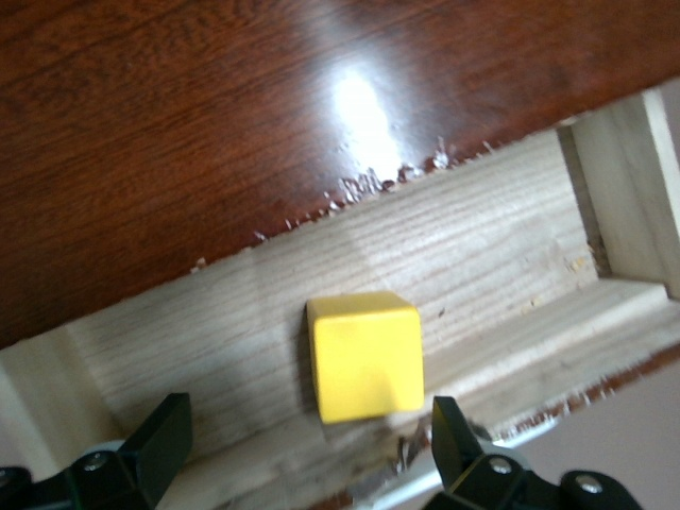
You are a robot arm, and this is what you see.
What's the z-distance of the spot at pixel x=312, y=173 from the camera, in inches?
about 5.4 inches

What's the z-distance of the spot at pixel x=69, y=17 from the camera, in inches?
about 4.9 inches

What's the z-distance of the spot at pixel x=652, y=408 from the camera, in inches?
about 16.0 inches

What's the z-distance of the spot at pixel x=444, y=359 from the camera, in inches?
about 9.3 inches

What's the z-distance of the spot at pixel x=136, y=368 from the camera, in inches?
about 8.5 inches

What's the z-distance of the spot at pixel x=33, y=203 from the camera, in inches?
about 5.0 inches

